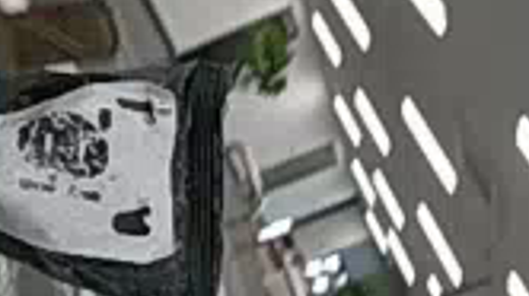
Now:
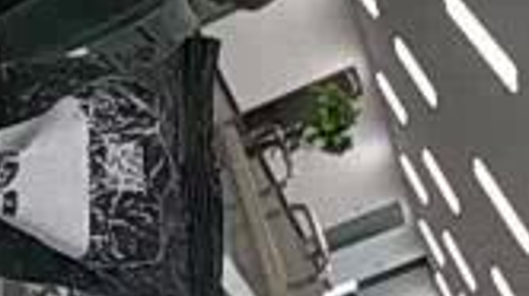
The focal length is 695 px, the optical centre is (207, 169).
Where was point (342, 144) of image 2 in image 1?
[277, 86]
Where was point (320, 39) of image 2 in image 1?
out of view
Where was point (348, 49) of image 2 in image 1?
out of view
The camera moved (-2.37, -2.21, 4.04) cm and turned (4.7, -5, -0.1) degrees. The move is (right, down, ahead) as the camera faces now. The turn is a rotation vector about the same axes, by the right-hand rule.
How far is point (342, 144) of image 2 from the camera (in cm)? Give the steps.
Same point in image 1: (277, 86)
Lens distortion: small
Without the rotation = (277, 86) rotated by (-4.7, 5, 0.1) degrees = (338, 143)
Disparity in x = 338 - 342 = -4 px, too small to triangulate
Depth by eye ≈ 748.2 cm
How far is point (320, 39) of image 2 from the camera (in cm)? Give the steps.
Same point in image 1: out of view, so can't triangulate
Depth by eye ≈ 738.0 cm
